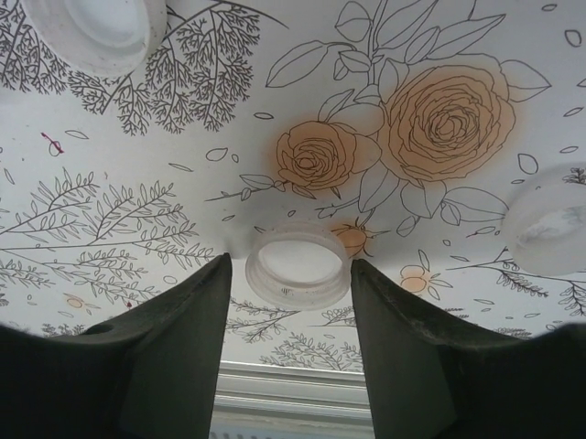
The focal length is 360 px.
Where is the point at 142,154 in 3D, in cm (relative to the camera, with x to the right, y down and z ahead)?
(-5.3, -2.2, 12.6)

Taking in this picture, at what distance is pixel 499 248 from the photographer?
0.137 m

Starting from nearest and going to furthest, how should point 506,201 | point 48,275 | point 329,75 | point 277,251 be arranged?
1. point 329,75
2. point 506,201
3. point 277,251
4. point 48,275

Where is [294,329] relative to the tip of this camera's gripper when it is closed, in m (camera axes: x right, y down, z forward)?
(0.002, 0.038, 0.035)

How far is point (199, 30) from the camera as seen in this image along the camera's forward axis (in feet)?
0.325

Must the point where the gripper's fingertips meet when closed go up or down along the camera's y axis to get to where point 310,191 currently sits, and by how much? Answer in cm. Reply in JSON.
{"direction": "up", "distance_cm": 2.9}

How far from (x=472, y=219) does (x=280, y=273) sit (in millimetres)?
79

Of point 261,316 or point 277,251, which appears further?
point 261,316

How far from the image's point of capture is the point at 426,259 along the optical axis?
144mm

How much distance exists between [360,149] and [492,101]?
0.131 ft

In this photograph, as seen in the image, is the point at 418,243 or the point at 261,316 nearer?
the point at 418,243

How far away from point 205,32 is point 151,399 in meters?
0.091

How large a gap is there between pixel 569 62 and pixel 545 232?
6.1 cm

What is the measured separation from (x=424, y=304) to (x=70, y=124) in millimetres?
126

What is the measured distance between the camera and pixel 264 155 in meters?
0.122

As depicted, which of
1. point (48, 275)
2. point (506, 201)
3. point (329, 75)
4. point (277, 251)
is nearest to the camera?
point (329, 75)

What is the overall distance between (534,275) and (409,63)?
10.4cm

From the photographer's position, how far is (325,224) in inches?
5.45

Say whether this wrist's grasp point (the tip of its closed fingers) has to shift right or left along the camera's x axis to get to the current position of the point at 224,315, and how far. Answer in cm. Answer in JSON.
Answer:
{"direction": "left", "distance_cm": 2.5}

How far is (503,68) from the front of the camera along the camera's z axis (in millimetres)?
98

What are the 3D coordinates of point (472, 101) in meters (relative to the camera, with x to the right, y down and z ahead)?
(0.052, -0.034, 0.104)

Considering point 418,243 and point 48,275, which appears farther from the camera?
point 48,275

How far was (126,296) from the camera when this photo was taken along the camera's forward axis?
180mm

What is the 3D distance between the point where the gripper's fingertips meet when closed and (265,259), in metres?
0.011

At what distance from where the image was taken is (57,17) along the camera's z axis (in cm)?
9.2

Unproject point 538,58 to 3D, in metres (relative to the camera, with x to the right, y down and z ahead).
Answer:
(0.065, -0.043, 0.095)

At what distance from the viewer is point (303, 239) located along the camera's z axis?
5.54 inches
